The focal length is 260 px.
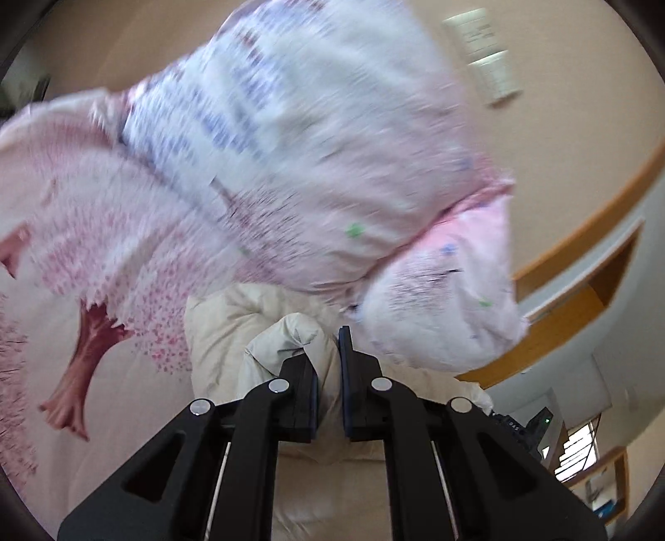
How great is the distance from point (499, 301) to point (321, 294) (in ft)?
1.096

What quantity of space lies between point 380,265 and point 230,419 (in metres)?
0.380

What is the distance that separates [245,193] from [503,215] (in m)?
0.380

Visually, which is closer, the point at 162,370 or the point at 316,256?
the point at 162,370

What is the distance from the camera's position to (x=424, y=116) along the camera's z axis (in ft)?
0.827

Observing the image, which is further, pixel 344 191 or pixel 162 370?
pixel 344 191

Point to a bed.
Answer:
[62,316]

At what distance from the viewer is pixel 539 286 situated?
2.164 ft

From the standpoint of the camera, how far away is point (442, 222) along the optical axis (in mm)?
400

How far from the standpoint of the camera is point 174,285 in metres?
0.194

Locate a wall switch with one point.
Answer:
[487,62]

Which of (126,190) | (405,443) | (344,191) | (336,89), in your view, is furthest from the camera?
(344,191)

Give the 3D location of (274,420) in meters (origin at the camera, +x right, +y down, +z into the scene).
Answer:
(-0.017, 0.045, 0.067)

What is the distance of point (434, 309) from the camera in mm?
438

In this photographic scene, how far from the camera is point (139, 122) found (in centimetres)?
17.7

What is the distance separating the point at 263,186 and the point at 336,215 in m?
0.090

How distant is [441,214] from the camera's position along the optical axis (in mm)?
401

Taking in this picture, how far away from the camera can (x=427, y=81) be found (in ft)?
0.742

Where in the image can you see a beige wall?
[573,133]

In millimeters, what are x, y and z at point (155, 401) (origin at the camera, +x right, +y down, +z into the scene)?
(-121, 90, 128)
